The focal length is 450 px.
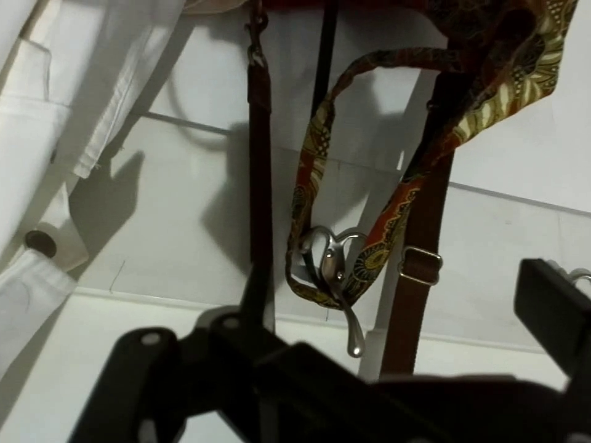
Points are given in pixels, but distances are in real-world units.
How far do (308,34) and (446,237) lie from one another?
22.4 cm

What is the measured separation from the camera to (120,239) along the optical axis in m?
0.327

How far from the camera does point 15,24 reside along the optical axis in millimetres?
220

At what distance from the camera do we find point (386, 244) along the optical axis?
32.9 cm

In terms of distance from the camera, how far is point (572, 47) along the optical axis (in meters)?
0.532

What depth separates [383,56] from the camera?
0.345 meters

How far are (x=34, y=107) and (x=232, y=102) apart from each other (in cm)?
17.6

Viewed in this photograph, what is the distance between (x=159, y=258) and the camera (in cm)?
32.9

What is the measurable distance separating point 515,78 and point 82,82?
0.299 m

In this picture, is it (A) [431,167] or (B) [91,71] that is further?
(A) [431,167]

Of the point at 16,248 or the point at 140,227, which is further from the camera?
the point at 140,227

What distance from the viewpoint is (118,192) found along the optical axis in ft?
1.103

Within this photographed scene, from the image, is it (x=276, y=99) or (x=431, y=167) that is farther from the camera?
(x=276, y=99)

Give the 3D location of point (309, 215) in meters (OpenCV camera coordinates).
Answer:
(0.011, -0.005, 0.349)

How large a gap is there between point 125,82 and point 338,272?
0.661 feet

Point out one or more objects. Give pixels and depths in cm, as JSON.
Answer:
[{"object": "metal hook", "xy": [333, 264], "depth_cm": 35.3}, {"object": "patterned strap", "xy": [392, 215], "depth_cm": 33.2}]

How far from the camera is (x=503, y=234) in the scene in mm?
409

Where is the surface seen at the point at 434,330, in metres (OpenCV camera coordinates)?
(0.114, 0.089, 0.365)
